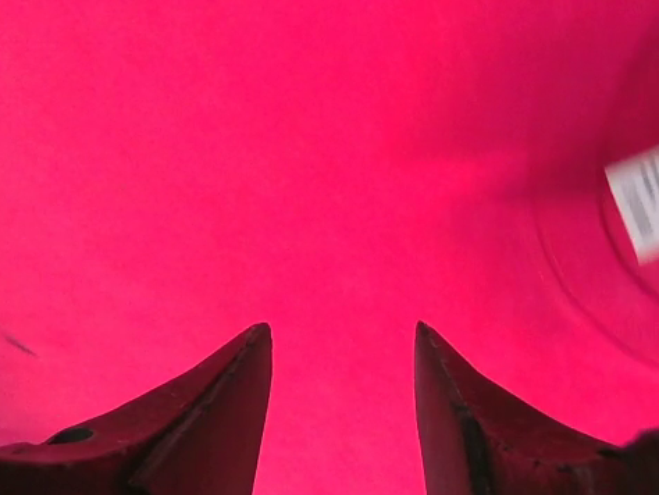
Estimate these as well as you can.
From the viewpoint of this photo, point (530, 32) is 0.157 metres away.
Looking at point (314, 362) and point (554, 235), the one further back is point (314, 362).
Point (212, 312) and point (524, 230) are 0.141 metres apart.
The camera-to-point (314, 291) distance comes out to 0.225 metres.
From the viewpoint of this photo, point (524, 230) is 0.183 metres away.
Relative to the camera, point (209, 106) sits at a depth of 0.204 metres.
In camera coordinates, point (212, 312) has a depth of 0.250 metres.
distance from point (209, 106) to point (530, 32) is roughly 0.113 metres
